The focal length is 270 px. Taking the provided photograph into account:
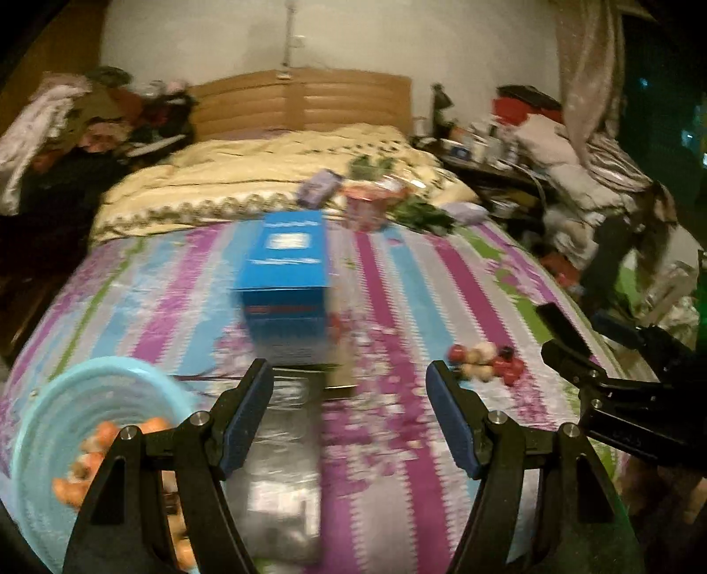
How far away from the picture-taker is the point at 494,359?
1.234 feet

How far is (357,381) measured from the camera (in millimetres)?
349

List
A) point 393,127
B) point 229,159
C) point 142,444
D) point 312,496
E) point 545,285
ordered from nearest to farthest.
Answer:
point 142,444 < point 312,496 < point 545,285 < point 229,159 < point 393,127

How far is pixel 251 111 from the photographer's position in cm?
132.9

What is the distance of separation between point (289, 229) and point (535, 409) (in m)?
0.433

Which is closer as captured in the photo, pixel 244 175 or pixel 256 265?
pixel 256 265

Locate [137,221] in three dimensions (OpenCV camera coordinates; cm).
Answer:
(-71.0, -24.1, 66.7)

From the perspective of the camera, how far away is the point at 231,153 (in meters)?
1.054

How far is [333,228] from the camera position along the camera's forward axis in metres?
0.707

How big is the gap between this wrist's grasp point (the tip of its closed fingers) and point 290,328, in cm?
12.6

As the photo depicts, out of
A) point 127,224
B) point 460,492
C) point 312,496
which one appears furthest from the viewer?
point 127,224

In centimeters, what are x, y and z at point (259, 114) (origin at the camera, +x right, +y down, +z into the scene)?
(-58.1, -111.9, 134.9)

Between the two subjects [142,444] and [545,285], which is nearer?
[142,444]

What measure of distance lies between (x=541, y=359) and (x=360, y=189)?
0.592 m

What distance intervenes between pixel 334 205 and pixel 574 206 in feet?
4.129

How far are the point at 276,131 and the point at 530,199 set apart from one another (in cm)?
157.0

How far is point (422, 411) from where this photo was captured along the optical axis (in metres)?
0.322

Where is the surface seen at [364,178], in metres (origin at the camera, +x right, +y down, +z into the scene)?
(0.041, -0.390, 0.858)

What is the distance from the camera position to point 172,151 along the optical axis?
45.77 inches

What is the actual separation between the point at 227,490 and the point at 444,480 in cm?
23.5

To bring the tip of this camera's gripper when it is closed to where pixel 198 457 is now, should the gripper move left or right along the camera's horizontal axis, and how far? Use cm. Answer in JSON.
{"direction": "left", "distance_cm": 4.3}

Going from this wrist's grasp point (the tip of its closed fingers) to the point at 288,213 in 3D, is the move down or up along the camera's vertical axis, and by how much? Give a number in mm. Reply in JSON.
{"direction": "up", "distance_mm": 142}

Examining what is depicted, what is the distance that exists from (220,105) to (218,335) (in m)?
1.645

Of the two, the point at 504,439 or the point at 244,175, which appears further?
the point at 244,175

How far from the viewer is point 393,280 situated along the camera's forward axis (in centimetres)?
54.8

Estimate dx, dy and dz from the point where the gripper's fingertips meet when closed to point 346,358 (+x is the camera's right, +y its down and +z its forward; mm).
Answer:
(-8, 51, 229)

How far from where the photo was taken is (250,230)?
0.681 metres
